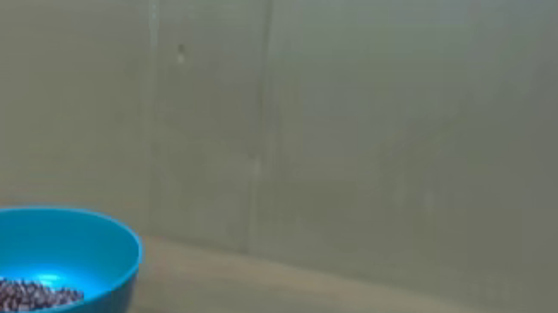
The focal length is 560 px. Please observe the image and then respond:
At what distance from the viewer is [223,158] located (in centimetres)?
63.9

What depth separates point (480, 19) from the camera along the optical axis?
53.8 cm

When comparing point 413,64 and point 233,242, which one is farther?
point 233,242

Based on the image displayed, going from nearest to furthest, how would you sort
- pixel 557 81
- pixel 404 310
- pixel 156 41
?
1. pixel 557 81
2. pixel 404 310
3. pixel 156 41

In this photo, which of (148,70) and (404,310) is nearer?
(404,310)

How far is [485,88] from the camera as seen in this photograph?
55.0 cm

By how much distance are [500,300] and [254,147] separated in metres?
0.309

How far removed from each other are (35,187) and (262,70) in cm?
35.5

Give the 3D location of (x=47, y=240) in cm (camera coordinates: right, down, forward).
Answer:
(-19.7, 7.1, 45.5)

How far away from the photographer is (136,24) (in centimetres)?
63.0

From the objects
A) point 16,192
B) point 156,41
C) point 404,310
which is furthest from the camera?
point 16,192

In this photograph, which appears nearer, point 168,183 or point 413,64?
point 413,64

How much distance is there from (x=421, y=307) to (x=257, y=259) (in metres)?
0.192

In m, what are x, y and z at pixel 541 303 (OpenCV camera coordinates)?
(0.270, 0.152, 0.581)

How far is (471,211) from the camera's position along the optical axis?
0.579 m

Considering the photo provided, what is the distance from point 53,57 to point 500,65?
0.501m

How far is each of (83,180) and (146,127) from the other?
0.121 metres

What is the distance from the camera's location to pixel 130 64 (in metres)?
0.643

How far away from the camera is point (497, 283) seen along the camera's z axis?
0.589 metres

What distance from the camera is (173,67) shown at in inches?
24.81

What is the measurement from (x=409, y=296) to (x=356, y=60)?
0.854 feet

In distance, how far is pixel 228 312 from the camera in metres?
0.531

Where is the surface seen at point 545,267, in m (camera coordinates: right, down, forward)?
(0.268, 0.113, 0.572)
